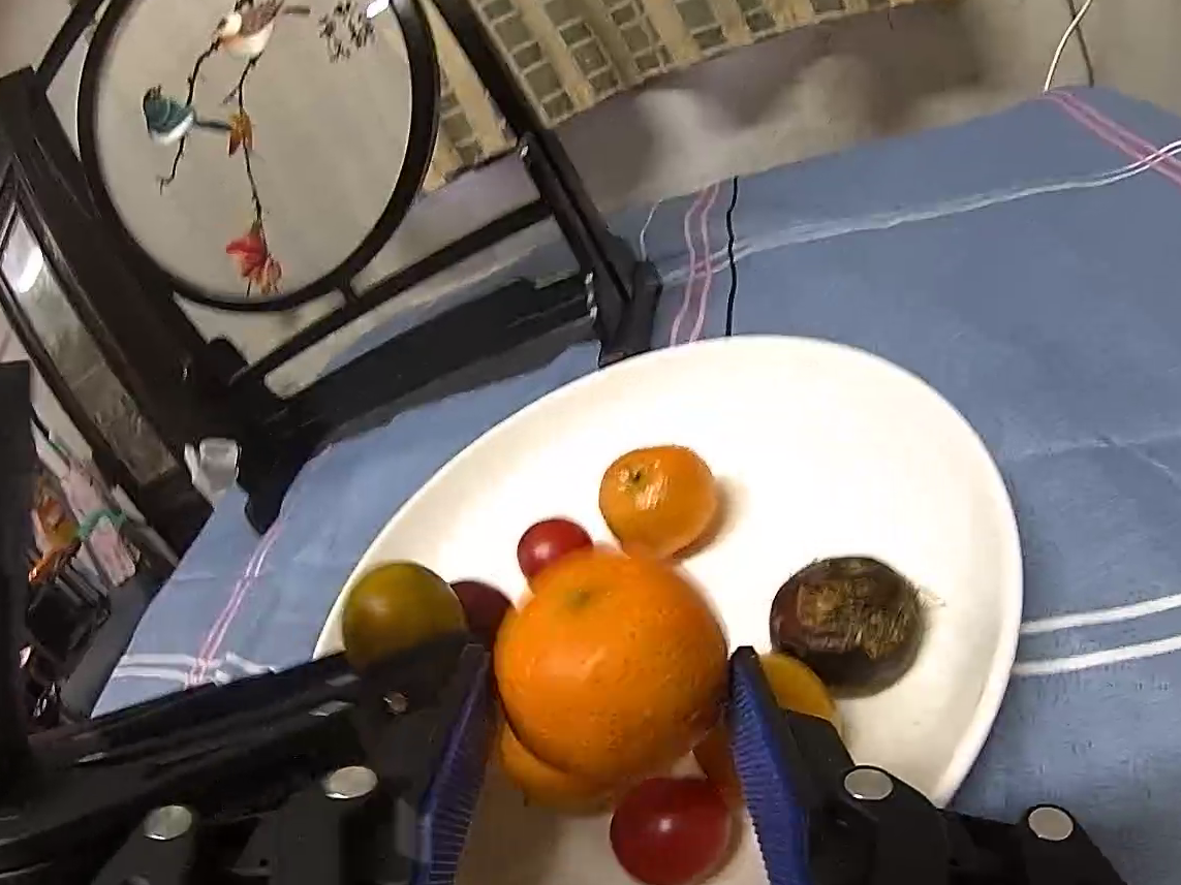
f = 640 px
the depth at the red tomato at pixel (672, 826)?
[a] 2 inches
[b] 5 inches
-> b
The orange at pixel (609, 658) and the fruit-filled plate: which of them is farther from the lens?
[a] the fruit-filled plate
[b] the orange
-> a
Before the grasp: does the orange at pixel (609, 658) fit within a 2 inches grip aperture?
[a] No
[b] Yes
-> b
